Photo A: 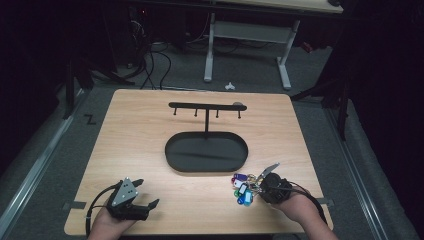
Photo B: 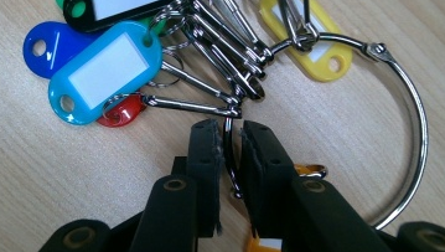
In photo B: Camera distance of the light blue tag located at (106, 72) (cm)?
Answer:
9.4
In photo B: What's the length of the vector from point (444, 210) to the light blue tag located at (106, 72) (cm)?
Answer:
15.5
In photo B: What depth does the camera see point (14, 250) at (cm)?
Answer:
9.9
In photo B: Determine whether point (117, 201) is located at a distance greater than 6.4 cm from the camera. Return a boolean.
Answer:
true
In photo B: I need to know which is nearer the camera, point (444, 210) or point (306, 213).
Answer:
point (306, 213)
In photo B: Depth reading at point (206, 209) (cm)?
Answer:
7.3
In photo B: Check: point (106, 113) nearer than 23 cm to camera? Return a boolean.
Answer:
true
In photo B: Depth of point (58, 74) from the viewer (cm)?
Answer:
9.5
